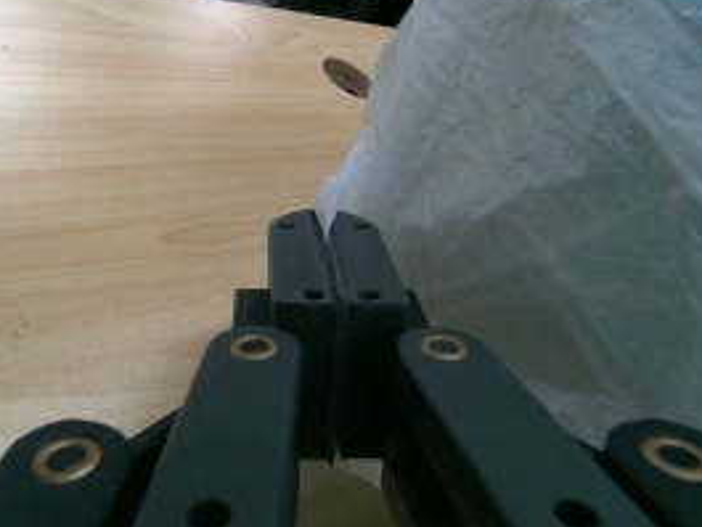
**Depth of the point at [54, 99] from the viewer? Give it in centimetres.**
27 centimetres

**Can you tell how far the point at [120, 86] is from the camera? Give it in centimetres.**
30 centimetres

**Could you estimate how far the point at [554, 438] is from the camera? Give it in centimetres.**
6 centimetres

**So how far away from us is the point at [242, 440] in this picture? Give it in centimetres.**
6 centimetres

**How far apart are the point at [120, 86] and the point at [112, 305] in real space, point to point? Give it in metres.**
0.15 metres

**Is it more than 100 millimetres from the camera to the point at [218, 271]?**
yes

